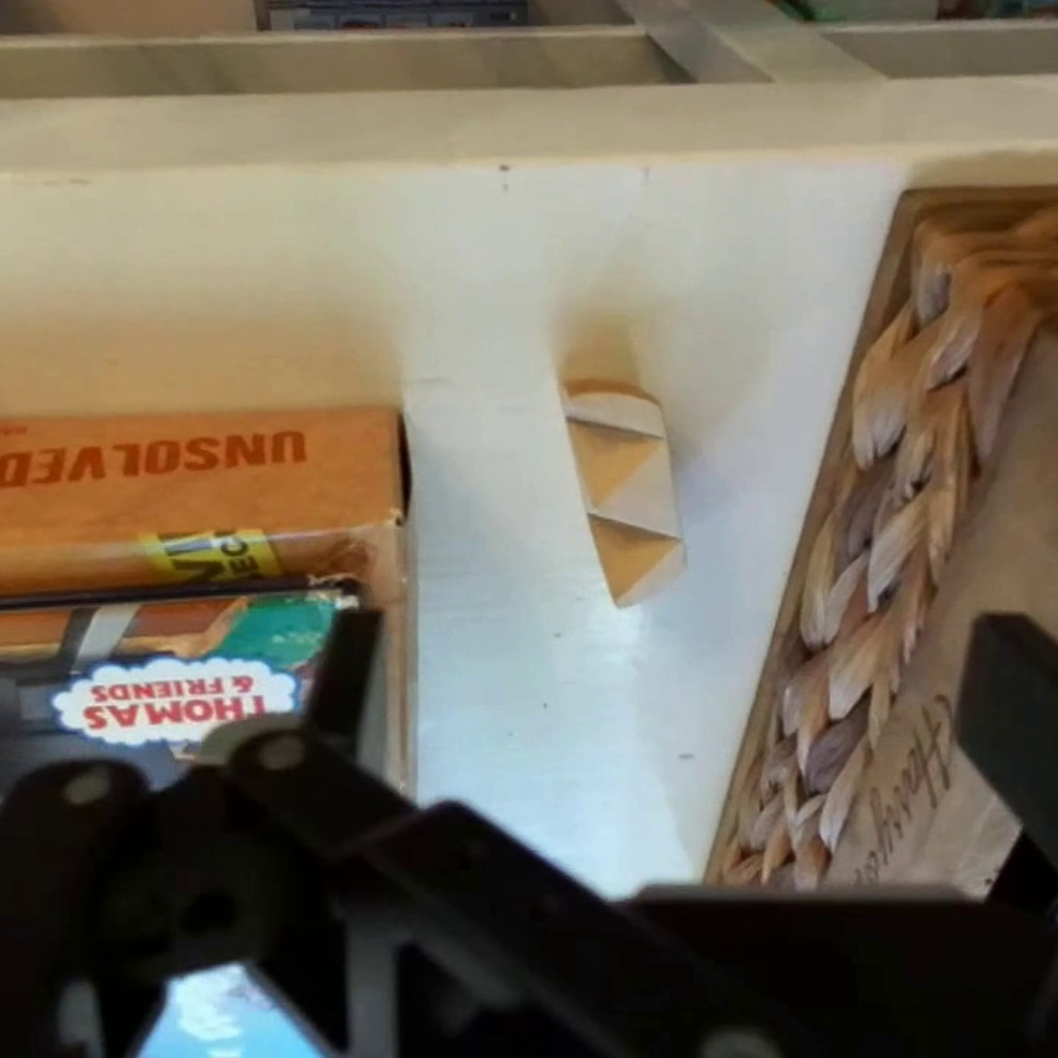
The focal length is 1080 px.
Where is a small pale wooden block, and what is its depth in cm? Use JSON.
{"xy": [617, 431], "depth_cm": 28.4}
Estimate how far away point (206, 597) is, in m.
0.25
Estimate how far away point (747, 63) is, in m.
0.45
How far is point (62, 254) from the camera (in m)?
0.26
